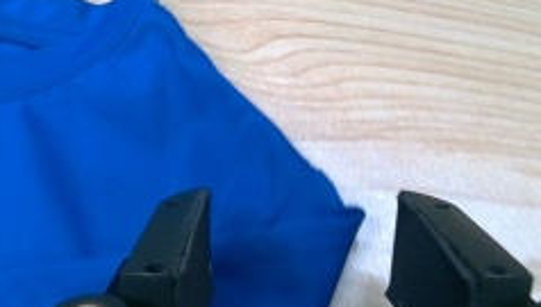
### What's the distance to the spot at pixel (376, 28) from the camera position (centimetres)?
16.1 cm.

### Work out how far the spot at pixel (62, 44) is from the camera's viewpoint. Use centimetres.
16.0 cm.

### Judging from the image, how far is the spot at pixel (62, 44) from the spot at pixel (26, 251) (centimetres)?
7.0 cm.

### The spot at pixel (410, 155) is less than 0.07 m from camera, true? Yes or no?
No.

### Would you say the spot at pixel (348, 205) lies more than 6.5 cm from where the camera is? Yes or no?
Yes.

